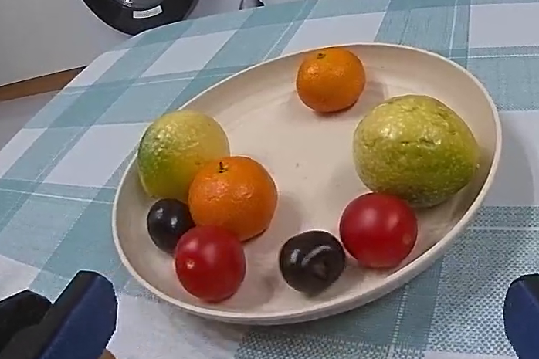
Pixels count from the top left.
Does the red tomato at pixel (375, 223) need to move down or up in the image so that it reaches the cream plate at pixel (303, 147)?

up

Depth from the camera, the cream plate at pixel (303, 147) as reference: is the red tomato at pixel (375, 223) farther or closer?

closer

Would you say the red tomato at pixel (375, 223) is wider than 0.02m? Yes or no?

yes

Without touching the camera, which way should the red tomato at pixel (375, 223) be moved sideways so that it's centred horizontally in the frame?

left

